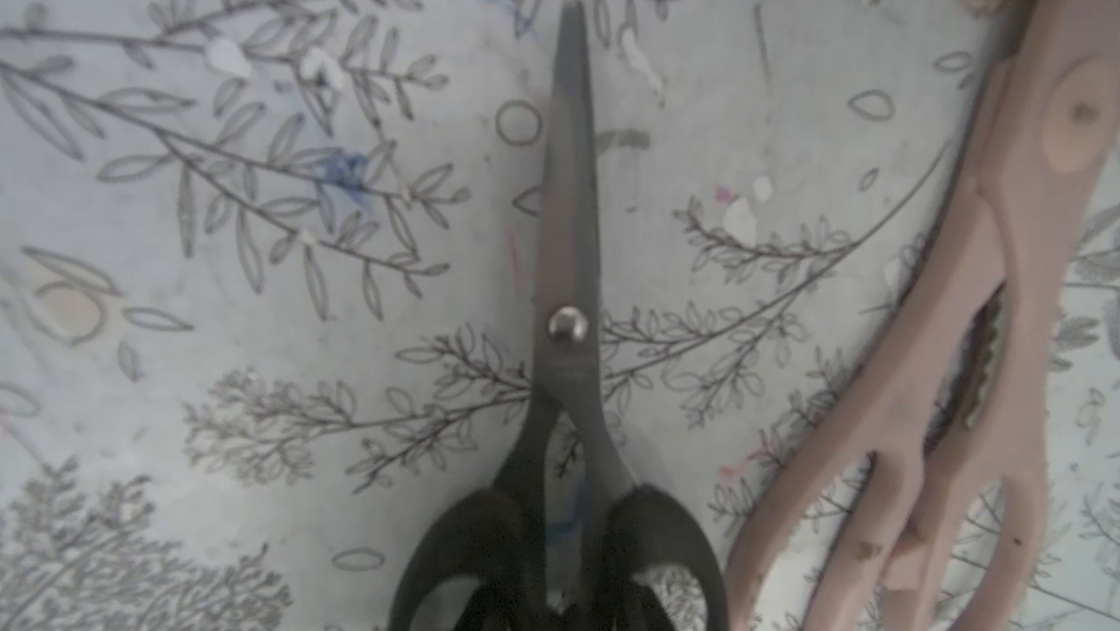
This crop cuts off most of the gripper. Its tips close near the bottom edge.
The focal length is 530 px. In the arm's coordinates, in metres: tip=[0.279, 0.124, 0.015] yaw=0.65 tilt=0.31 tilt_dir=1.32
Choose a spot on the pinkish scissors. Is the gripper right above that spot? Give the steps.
Pinkish scissors: pixel (1054, 95)
Spot straight below the gripper: (563, 615)
Offset right in the picture ≈ 0.078 m
Offset up in the picture ≈ 0.085 m
Picture right, in the arm's axes = (cos(yaw), sin(yaw)) = (cos(0.65), sin(0.65)) = (0.796, 0.605)
Picture up, in the arm's axes = (-sin(yaw), cos(yaw)) = (-0.605, 0.796)
Move = offset right · picture right + offset up · picture up = 0.078 · (0.796, 0.605) + 0.085 · (-0.605, 0.796) = (0.011, 0.115) m
Goal = tip + move = (0.279, 0.124) + (0.011, 0.115) = (0.290, 0.239) m
Distance to move = √(0.011² + 0.115²) = 0.116 m
Lined up (within 0.02 m)? 0.116 ≥ 0.02, so no
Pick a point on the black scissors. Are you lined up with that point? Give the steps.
Black scissors: pixel (486, 544)
Spot straight below the gripper: (563, 615)
Offset right in the picture ≈ -0.013 m
Offset up in the picture ≈ 0.019 m
Picture right, in the arm's axes = (cos(yaw), sin(yaw)) = (cos(0.65), sin(0.65)) = (0.796, 0.605)
Picture up, in the arm's axes = (-sin(yaw), cos(yaw)) = (-0.605, 0.796)
Move = offset right · picture right + offset up · picture up = -0.013 · (0.796, 0.605) + 0.019 · (-0.605, 0.796) = (-0.022, 0.007) m
Goal = tip + move = (0.279, 0.124) + (-0.022, 0.007) = (0.257, 0.131) m
Distance to move = √((-0.022)² + 0.007²) = 0.023 m
Lined up (within 0.02 m)? 0.023 ≥ 0.02, so no
